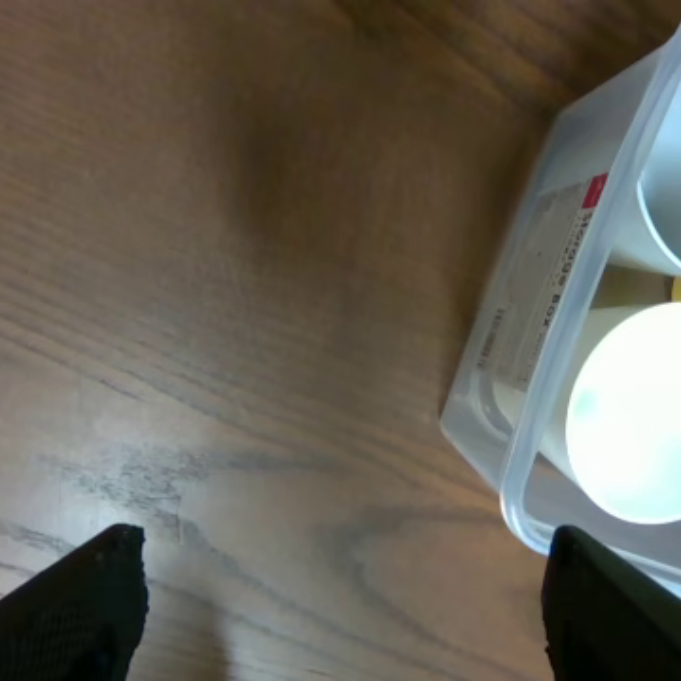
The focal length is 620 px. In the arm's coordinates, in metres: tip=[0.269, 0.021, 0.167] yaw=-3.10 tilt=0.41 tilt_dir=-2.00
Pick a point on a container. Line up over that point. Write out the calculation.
Container: at (543, 246)
Spot straight below the gripper: (254, 382)
Error right in the picture ≈ 0.114 m
Error up in the picture ≈ 0.060 m
Picture right, in the arm's axes = (cos(yaw), sin(yaw)) = (cos(-3.10), sin(-3.10)) = (-0.999, -0.042)
Picture up, in the arm's axes = (-sin(yaw), cos(yaw)) = (0.042, -0.999)
Move = error right × picture right + error up × picture up = 0.114 × (-0.999, -0.042) + 0.060 × (0.042, -0.999) = (-0.111, -0.065) m
Goal = tip + move = (0.269, 0.021) + (-0.111, -0.065) = (0.158, -0.044) m
Distance to move = √((-0.111)² + (-0.065)²) = 0.129 m
Lined up to begin with (within 0.02 m)? 0.129 ≥ 0.02, so no
